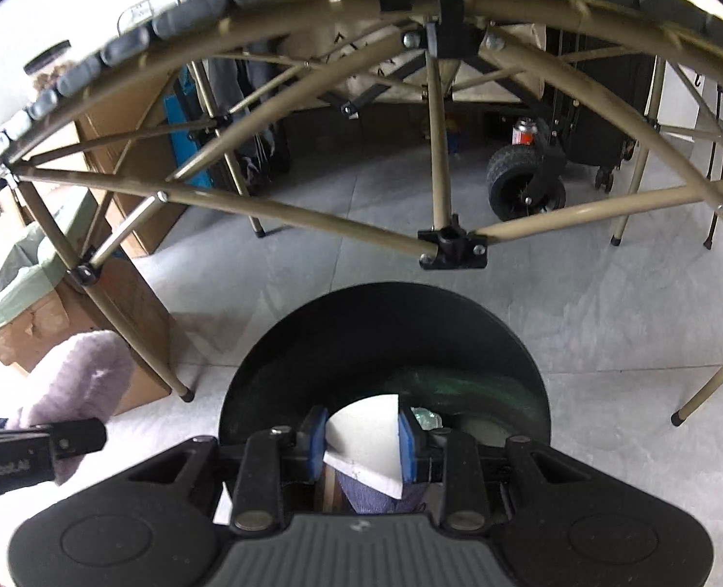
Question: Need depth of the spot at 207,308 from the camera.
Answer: Approx. 69.6cm.

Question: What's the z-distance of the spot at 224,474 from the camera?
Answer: Approx. 8.0cm.

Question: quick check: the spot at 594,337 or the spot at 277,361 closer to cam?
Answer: The spot at 277,361.

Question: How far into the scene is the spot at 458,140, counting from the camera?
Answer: Approx. 100.4cm.

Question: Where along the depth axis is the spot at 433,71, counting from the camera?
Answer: Approx. 32.7cm.

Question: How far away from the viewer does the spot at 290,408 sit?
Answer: Approx. 30.0cm.

